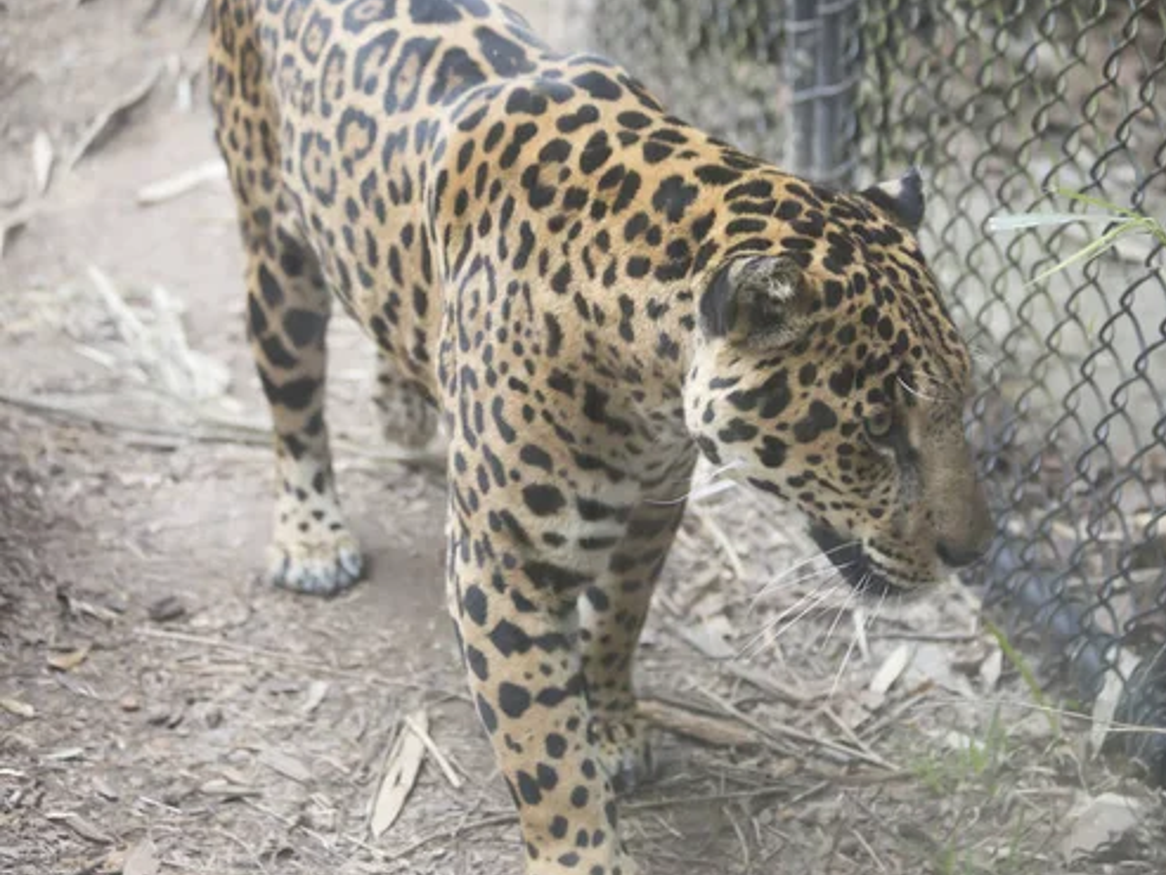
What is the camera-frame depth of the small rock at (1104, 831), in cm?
485.2
